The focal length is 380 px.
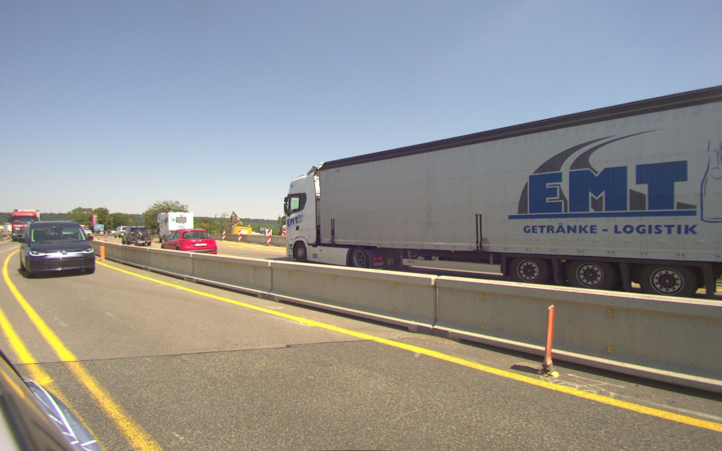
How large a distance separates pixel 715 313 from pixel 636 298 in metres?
0.55

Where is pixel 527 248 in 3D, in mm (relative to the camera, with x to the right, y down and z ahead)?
(4114, 570, 8985)

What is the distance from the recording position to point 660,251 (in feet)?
23.7

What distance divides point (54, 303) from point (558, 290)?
9451mm

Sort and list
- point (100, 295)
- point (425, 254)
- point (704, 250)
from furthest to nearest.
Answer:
1. point (425, 254)
2. point (100, 295)
3. point (704, 250)

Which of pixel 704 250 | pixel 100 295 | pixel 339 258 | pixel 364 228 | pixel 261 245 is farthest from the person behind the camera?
pixel 261 245

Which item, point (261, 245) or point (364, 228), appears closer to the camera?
point (364, 228)

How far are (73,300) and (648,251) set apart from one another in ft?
39.2

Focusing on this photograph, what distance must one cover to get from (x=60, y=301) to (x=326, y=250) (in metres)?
8.49

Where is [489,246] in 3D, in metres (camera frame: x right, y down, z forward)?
(3.45, 0.56, 9.67)

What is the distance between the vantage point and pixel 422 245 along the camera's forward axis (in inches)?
440

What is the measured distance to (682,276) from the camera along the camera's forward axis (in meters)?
7.29

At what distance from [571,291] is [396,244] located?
801 cm

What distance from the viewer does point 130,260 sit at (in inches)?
598

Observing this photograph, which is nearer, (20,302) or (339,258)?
(20,302)

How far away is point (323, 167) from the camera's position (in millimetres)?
14738

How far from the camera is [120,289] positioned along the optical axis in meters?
9.79

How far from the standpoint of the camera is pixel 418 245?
11265 mm

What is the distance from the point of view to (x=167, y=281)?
11.4 metres

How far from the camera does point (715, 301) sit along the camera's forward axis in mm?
3314

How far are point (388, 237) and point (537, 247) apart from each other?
4.62 m

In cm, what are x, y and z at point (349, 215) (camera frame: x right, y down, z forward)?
(-20, -28, 1344)
